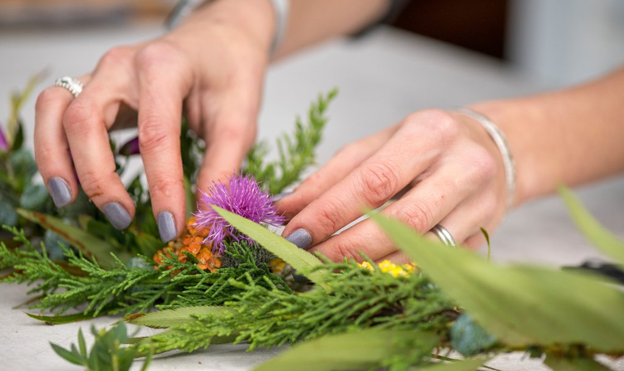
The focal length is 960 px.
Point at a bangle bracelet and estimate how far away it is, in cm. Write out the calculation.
Position in the image: (501, 149)
Edge pixels: (470, 109), (513, 204)
Size in pixels = √((513 − 470)² + (204 − 109)²) = 104 px
Physical size ≈ 6.4 cm
Depth = focal length × physical size ÷ size in pixels = 960 × 6.4 ÷ 104 = 59.1 cm
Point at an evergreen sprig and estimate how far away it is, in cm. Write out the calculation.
Position in the image: (315, 312)
Edge pixels: (138, 345), (443, 295)
Size in pixels = √((443 − 138)² + (345 − 295)²) = 309 px
Physical size ≈ 13.3 cm
Depth = focal length × physical size ÷ size in pixels = 960 × 13.3 ÷ 309 = 41.3 cm
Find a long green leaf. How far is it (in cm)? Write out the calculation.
Position in the image: (276, 244)
Edge pixels: (213, 205), (323, 275)
Size in pixels = √((323 − 213)² + (275 − 205)²) = 130 px
Physical size ≈ 5.9 cm
Depth = focal length × physical size ÷ size in pixels = 960 × 5.9 ÷ 130 = 43.6 cm
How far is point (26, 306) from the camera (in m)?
0.50
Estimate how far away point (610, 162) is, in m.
0.74
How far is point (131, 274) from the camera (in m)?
0.46
